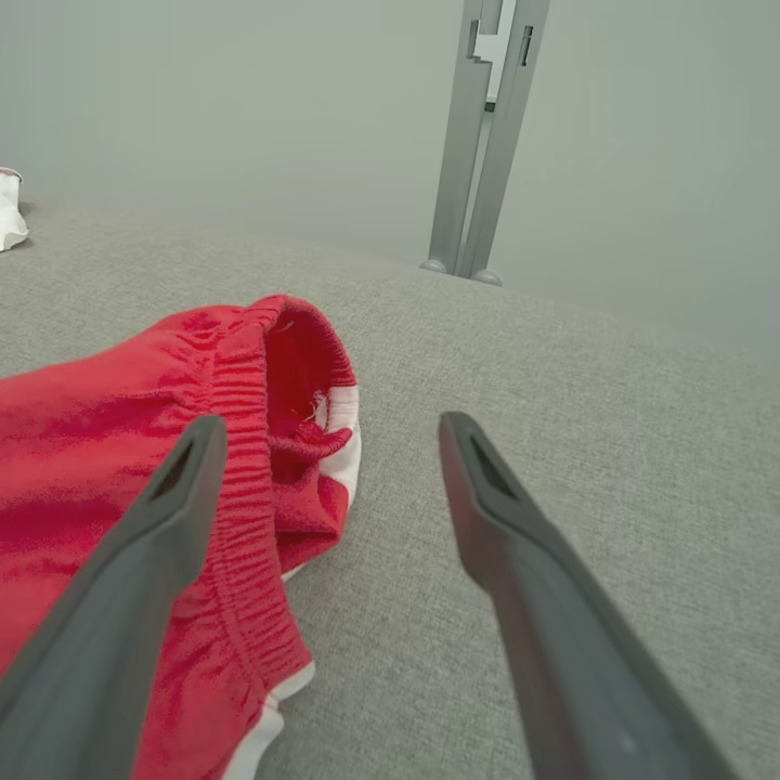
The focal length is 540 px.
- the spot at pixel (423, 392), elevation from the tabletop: 0.0 cm
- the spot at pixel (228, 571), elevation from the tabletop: 5.8 cm
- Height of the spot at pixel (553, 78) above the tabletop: 8.5 cm
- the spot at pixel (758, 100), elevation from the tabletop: 8.8 cm
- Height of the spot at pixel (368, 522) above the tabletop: 0.0 cm
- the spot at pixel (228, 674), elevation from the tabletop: 4.1 cm
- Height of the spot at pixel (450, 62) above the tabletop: 9.1 cm
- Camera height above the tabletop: 17.0 cm
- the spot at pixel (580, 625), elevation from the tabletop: 10.7 cm
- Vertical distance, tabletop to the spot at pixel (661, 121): 5.9 cm
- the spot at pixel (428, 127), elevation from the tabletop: 2.5 cm
